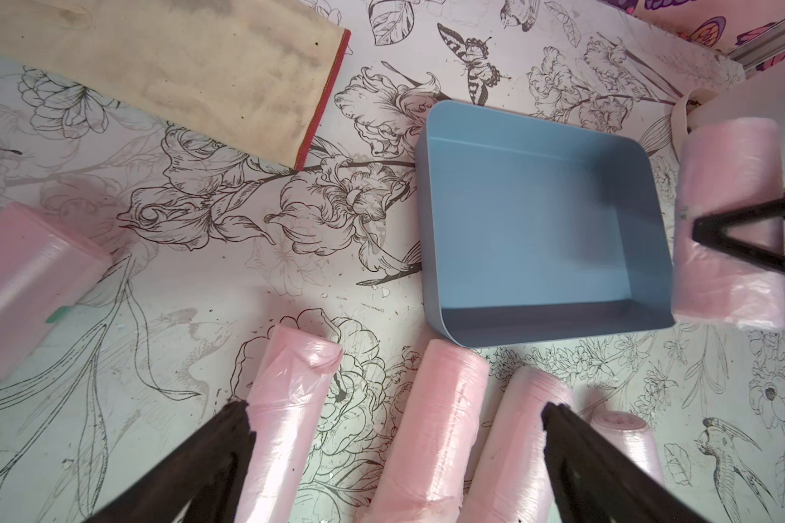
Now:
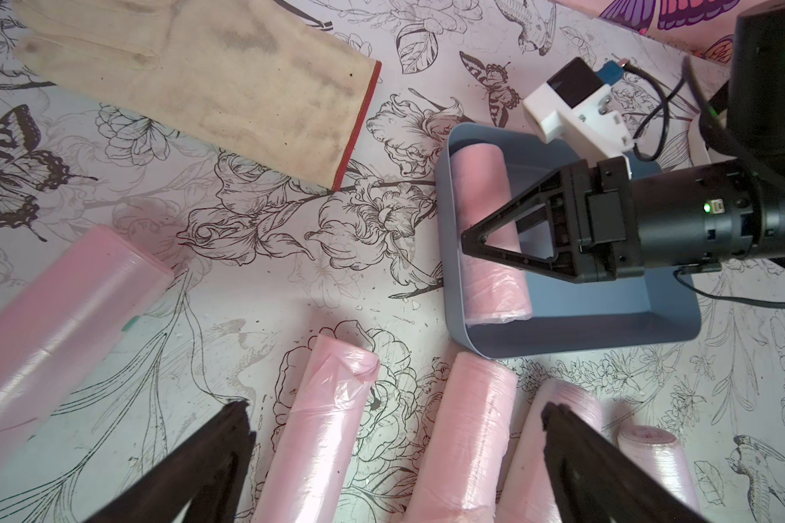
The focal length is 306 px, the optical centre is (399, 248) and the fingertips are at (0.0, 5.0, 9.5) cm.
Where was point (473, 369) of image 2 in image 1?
[444, 357]
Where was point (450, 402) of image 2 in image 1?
[420, 392]
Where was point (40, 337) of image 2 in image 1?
out of view
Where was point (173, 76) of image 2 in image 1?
[109, 38]
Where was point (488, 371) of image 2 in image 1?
[459, 359]
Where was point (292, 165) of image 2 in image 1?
[249, 141]
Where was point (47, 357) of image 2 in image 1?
out of view
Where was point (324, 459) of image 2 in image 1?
[278, 457]
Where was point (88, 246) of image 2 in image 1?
out of view
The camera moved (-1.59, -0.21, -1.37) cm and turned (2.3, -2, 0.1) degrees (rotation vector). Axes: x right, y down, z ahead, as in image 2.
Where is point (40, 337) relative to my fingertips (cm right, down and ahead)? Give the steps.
In image 1: out of view, so can't triangulate
Depth by eye ≈ 14.8 cm
Right of the camera ≈ -17.5 cm
Down from the camera ≈ 4.1 cm
Offset = (right, down, depth) − fingertips = (-17.5, 4.1, 14.8) − (0.0, 5.0, 9.5) = (-17.5, -0.9, 5.3) cm
Would the fingertips close on that exact spot? no
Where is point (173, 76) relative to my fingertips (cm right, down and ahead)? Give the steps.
In image 1: (109, 38)
Lens distortion: small
Corrected for the turn = (109, 38) rotated by (-2.3, 2, -0.1) degrees = (135, 62)
Disparity in x = 135 − 173 = -38 px
Pixels from centre = 135 − 399 = -264 px
Depth = (focal length × move right − pixels from centre × move ahead) / disparity = (306 × (-1.59) − (-264) × (-1.37)) / (-38) = (-486.54 − 361.68) / (-38) = -848.22 / (-38) = 22.3 cm
Right of the camera ≈ -16.5 cm
Down from the camera ≈ -11.8 cm
Offset = (right, down, depth) − fingertips = (-16.5, -11.8, 22.3) − (0.0, 5.0, 9.5) = (-16.5, -16.8, 12.8) cm
Would the fingertips close on that exact spot? no
